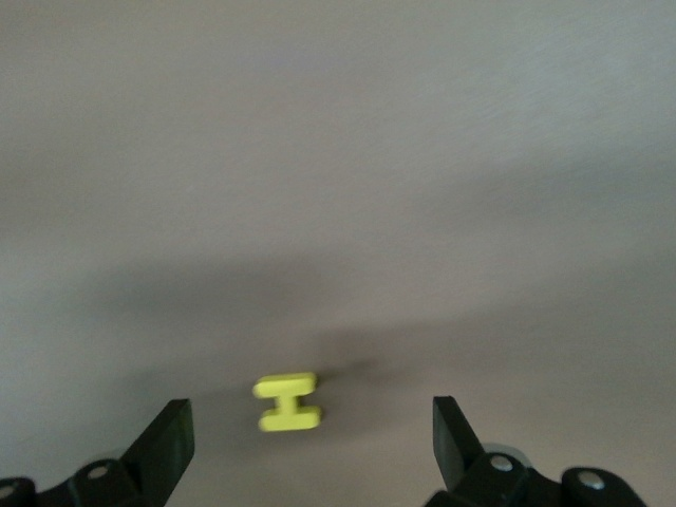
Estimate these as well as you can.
depth from camera for the spot at column 638, row 204 0.200 m
Which sits further from the lens, the spot at column 333, row 104 or the spot at column 80, row 412? The spot at column 80, row 412
Report the depth value at the spot at column 411, row 41. 0.198 m
the depth at the spot at column 48, row 389? 0.247 m
how far is the spot at column 80, row 412 from the spot at column 638, row 204 in real life 0.333 m
What's the range from the camera to the spot at column 167, row 29? 0.208 m
Quick one: depth of the spot at column 453, row 216? 0.209 m
